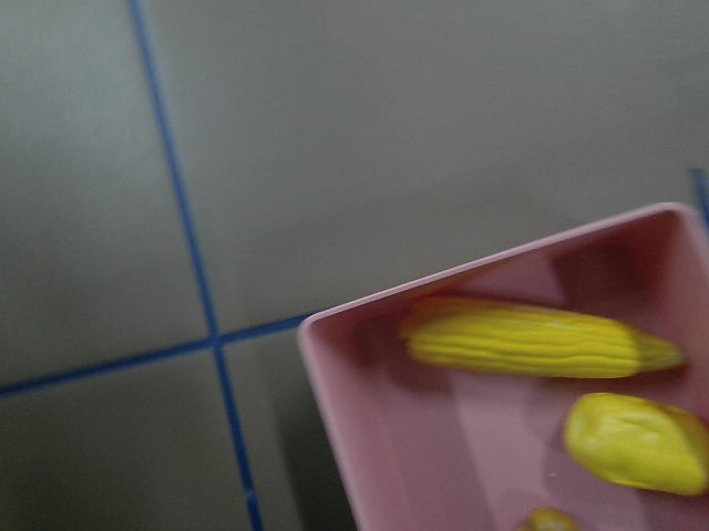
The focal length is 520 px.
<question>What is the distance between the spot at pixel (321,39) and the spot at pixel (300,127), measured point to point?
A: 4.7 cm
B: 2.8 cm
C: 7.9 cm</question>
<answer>C</answer>
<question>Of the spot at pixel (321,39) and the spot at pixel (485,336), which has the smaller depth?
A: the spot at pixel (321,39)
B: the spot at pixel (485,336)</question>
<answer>B</answer>
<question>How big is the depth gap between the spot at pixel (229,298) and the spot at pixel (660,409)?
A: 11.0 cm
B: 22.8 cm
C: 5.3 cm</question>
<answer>A</answer>
